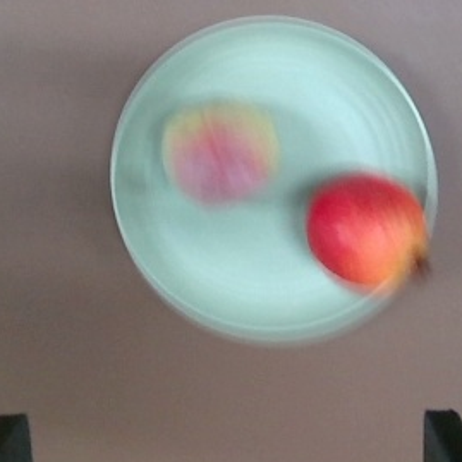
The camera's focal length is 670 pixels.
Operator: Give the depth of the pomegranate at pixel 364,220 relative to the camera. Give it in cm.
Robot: Depth: 42 centimetres.
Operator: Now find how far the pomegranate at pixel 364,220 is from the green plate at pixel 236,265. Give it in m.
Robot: approx 0.12 metres
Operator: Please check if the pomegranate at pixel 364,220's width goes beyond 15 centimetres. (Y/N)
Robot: N
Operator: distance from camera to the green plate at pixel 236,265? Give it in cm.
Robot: It's 50 centimetres away.
